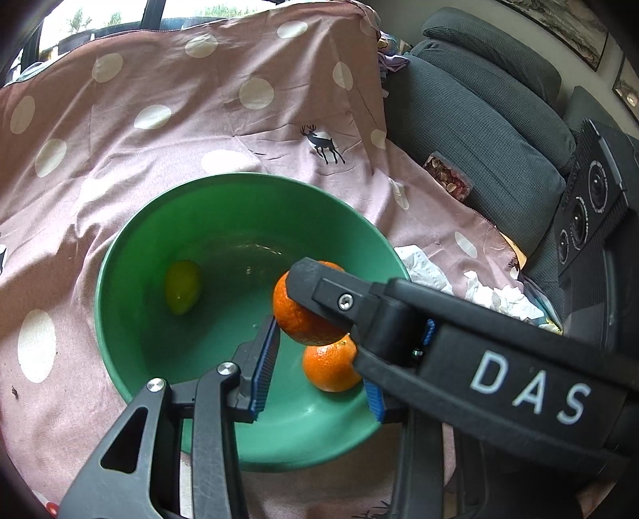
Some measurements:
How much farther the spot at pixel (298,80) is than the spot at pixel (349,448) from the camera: 0.29 m.
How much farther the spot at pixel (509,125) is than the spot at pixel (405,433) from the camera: 0.41 m.
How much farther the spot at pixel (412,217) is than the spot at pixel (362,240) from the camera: 0.21 m.
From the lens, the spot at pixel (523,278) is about 0.43 m away.
